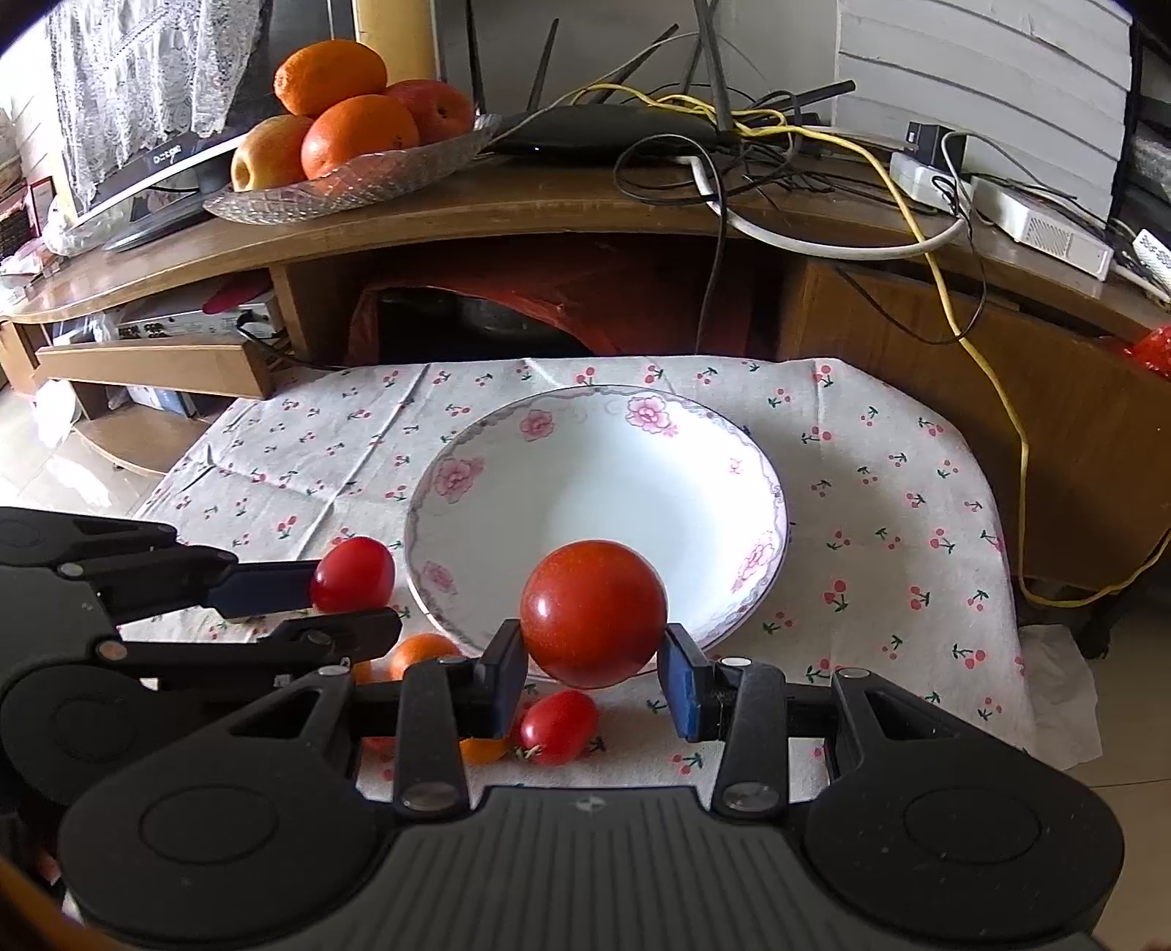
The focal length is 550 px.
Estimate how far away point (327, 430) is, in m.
0.37
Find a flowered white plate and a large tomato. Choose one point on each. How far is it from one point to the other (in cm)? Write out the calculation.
Flowered white plate: pixel (648, 470), depth ~ 30.4 cm
Large tomato: pixel (591, 602), depth ~ 12.9 cm
Offset in the image plane ~ 5.4 cm
Depth offset = 30.4 - 12.9 = 17.5 cm
Straight-line distance = sqrt(offset in the image plane**2 + depth offset**2) = sqrt(5.4**2 + 17.5**2) = 18.3 cm
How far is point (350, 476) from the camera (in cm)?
33.3
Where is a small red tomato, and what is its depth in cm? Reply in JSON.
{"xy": [356, 576], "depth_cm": 17.8}
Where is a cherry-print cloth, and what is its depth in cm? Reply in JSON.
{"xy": [892, 582], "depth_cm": 24.6}
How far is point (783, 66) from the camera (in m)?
0.46
